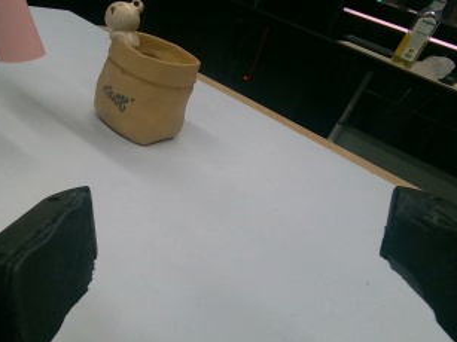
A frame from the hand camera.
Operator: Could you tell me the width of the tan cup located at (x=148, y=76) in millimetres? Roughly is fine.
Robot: 78 millimeters
